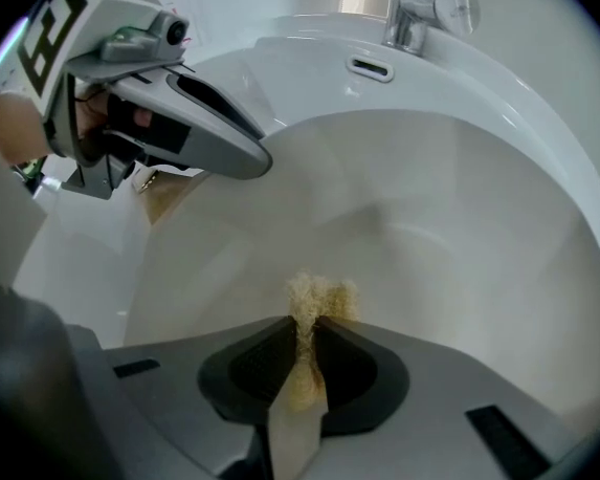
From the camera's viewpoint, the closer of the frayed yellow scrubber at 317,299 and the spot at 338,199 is the frayed yellow scrubber at 317,299.
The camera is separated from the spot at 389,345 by six centimetres.
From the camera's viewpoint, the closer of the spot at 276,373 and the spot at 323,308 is the spot at 276,373.
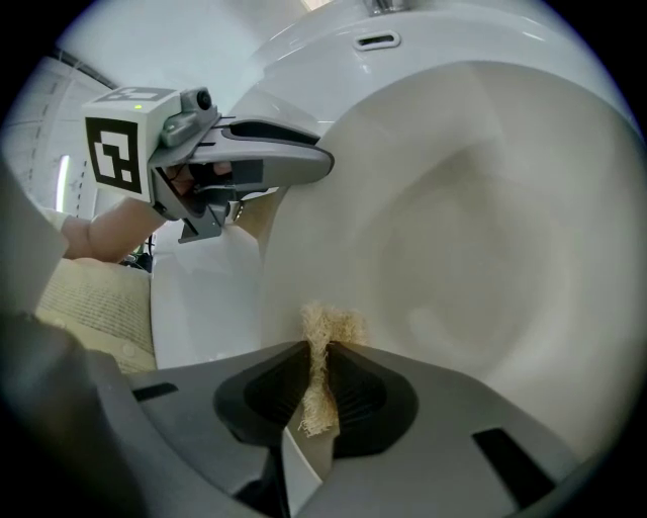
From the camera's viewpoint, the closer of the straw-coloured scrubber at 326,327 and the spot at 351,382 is the spot at 351,382.
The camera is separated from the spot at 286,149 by eight centimetres.
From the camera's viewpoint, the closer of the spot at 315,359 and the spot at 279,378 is the spot at 279,378.
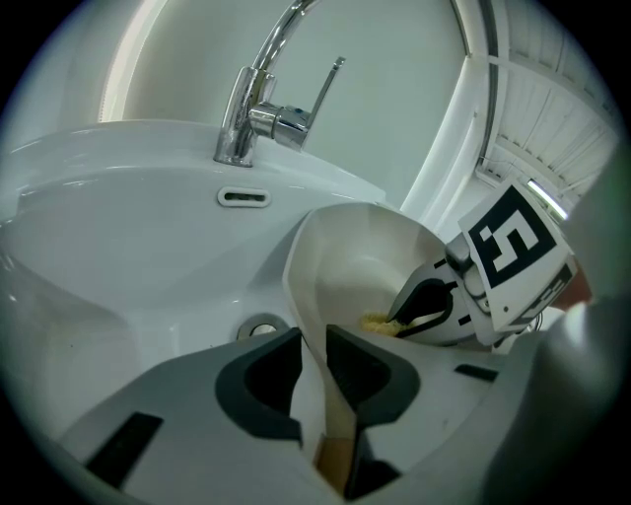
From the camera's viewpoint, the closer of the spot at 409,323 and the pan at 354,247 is the spot at 409,323.
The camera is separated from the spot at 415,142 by sixty-seven centimetres.
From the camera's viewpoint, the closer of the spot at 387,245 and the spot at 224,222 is the spot at 224,222.
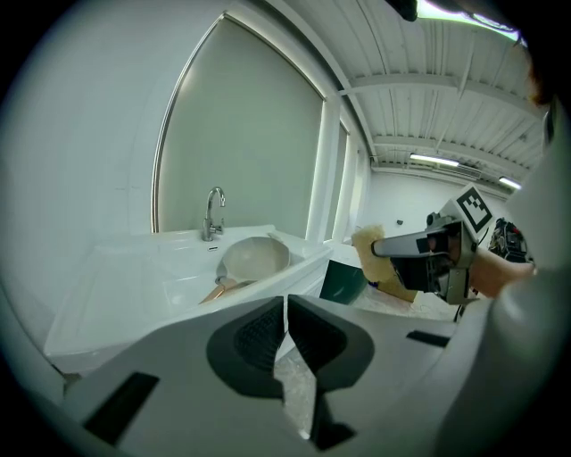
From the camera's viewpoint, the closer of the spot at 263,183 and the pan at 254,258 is the pan at 254,258.
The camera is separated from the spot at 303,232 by one hundred seventy centimetres.
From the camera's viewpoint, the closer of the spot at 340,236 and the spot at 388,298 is the spot at 388,298.
